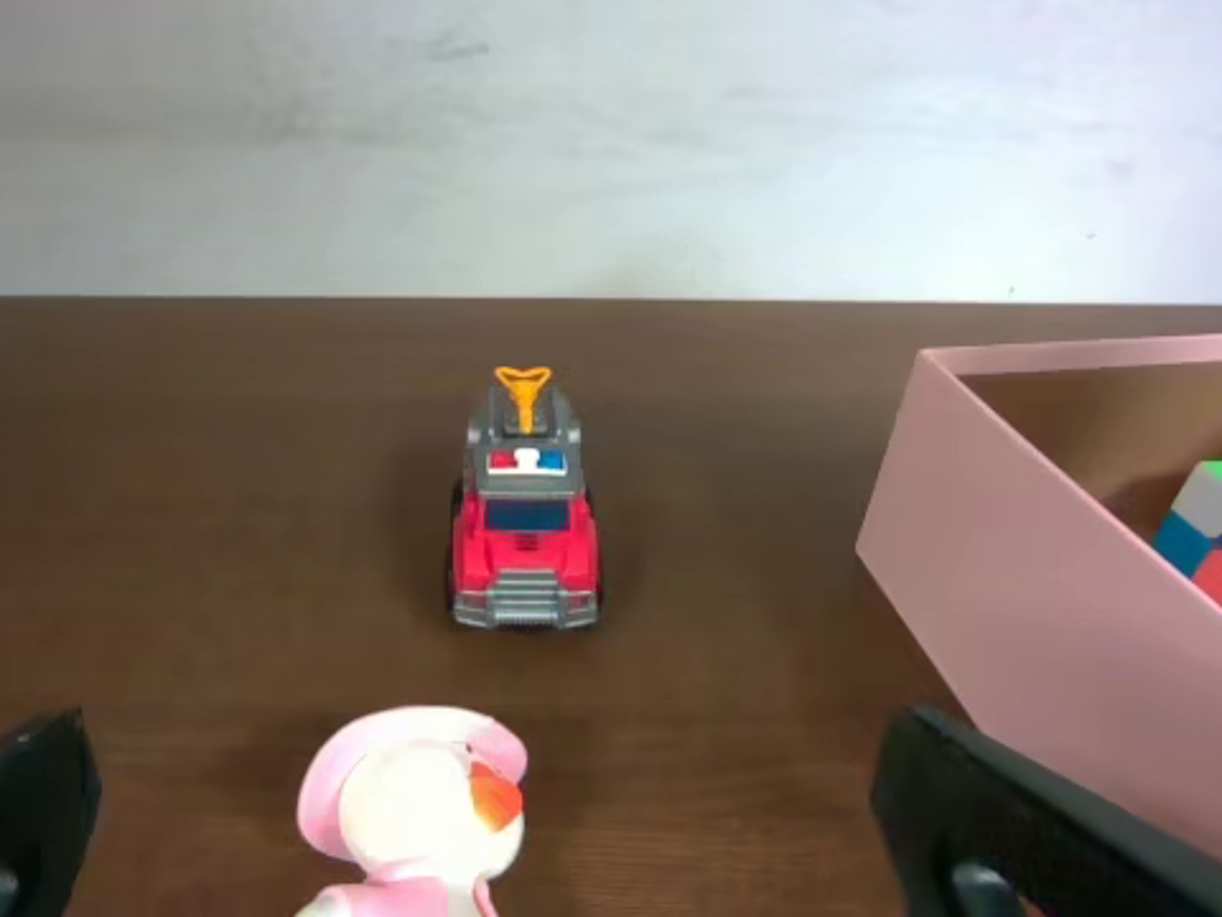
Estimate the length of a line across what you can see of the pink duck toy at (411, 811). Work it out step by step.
Physical size ≈ 6.9 cm
Edges: (296, 811), (523, 811)
Size in pixels = 523 - 296 = 227 px
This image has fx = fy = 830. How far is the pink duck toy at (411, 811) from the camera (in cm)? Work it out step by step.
Distance from the camera = focal length * physical size / size in pixels = 830 * 6.9 / 227 = 25.2 cm
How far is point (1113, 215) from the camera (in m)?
0.579
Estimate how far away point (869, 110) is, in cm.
54.8
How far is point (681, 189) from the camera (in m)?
0.582
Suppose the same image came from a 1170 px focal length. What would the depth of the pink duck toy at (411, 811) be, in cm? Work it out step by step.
Distance from the camera = focal length * physical size / size in pixels = 1170 * 6.9 / 227 = 35.6 cm
